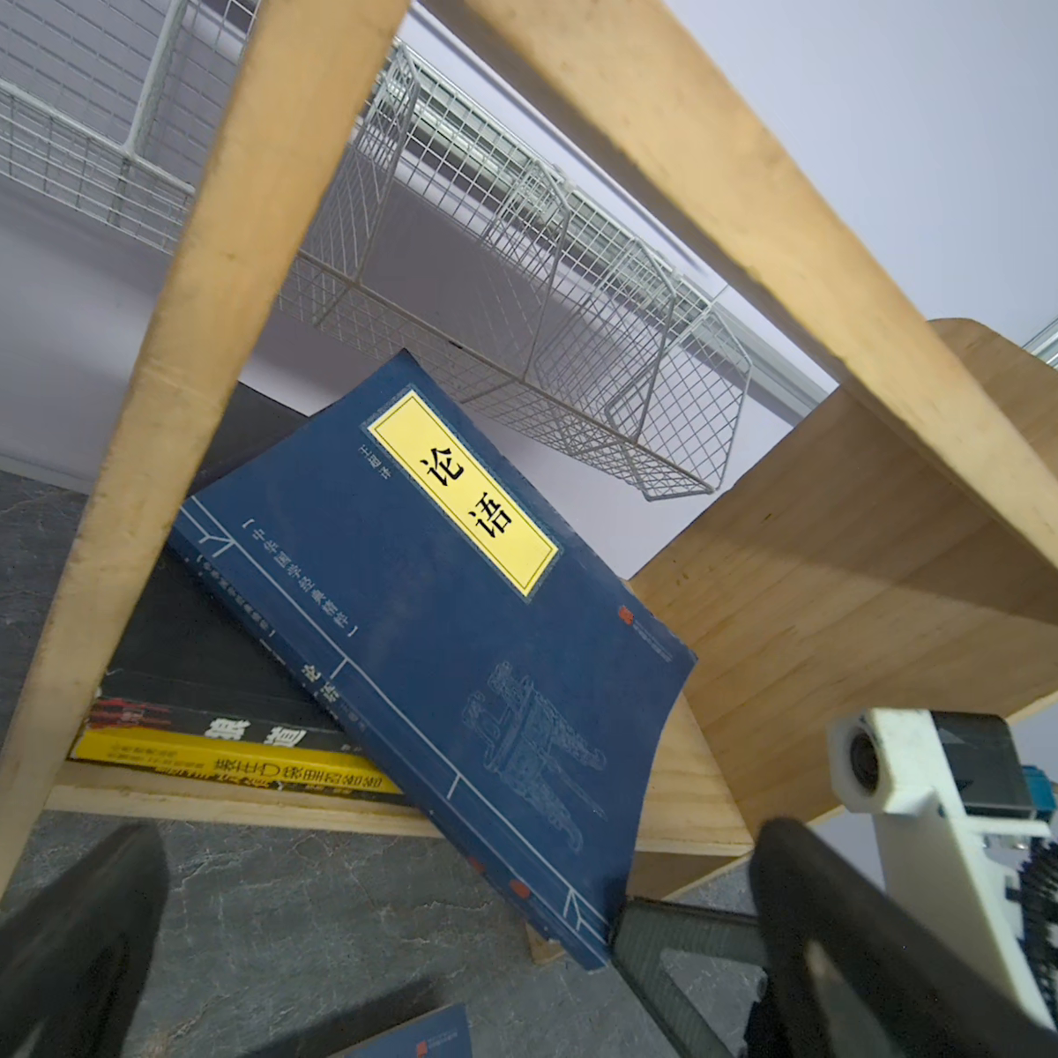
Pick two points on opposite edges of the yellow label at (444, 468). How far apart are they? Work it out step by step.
Actual size: about 9.3 cm
Edges: (389, 408), (542, 575)
Apparent size = sqrt((542 - 389)^2 + (575 - 408)^2) = 226 px
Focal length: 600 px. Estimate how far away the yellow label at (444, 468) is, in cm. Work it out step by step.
Depth = focal length * actual size / apparent size = 600 * 9.3 / 226 = 24.7 cm
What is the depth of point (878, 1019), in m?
0.069
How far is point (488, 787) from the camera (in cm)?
19.2
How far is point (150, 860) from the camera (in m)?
0.092
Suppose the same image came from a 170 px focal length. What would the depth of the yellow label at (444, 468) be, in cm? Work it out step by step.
Depth = focal length * actual size / apparent size = 170 * 9.3 / 226 = 7.0 cm
